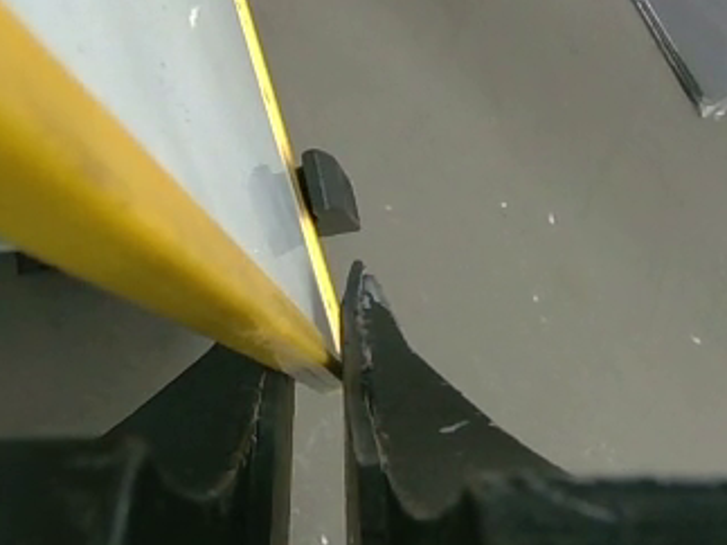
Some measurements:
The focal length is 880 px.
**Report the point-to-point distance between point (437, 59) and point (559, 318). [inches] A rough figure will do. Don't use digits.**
three inches

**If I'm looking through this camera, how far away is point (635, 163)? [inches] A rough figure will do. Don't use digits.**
twelve inches

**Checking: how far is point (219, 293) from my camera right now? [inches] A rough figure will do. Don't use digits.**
three inches

